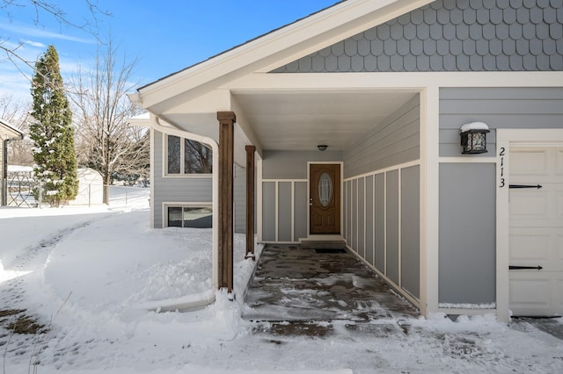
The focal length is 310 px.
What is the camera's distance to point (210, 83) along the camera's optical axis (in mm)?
3270

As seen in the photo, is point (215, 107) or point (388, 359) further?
point (215, 107)

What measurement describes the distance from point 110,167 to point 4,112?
11263 millimetres

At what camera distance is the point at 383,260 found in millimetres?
4688

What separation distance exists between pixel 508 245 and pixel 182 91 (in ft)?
12.6

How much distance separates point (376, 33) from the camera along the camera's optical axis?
10.9 feet

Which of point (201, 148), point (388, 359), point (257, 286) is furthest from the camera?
point (201, 148)

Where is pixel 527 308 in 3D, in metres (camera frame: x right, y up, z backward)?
(2.72, -1.35, -3.38)

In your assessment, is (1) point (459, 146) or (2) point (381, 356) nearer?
(2) point (381, 356)

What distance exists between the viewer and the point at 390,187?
442 cm

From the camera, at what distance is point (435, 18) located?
3.32 metres

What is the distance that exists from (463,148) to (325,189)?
491 centimetres

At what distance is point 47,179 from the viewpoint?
43.7ft

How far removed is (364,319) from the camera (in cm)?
328

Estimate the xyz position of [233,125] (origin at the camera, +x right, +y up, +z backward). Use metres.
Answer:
(-0.55, 0.71, -3.50)

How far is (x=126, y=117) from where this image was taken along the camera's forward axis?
17078 mm

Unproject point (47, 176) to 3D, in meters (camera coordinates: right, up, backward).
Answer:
(-10.20, 0.44, -13.35)

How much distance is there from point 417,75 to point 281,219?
5.38m

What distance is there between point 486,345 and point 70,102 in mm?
16876

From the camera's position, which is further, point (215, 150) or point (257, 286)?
point (257, 286)

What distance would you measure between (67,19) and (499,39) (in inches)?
181

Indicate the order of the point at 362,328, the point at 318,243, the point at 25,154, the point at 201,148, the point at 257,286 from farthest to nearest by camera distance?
1. the point at 25,154
2. the point at 201,148
3. the point at 318,243
4. the point at 257,286
5. the point at 362,328

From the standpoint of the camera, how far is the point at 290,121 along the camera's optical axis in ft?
15.7
